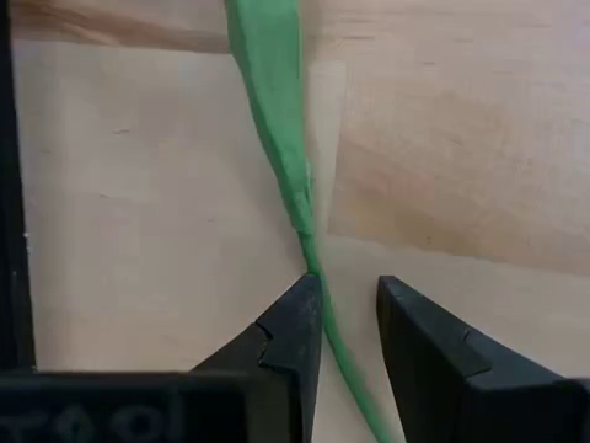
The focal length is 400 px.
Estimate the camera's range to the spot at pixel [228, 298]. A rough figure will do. 5 inches, roughly.
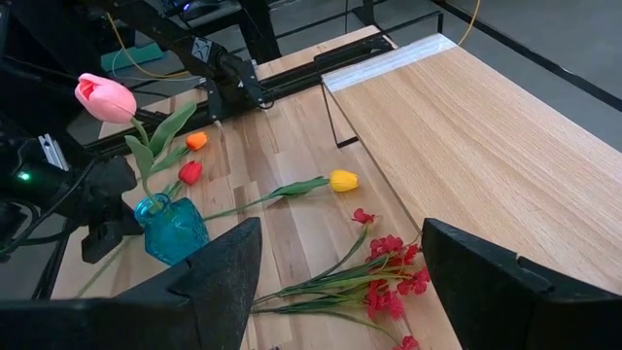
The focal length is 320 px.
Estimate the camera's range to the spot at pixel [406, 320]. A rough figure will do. 14 inches, roughly.
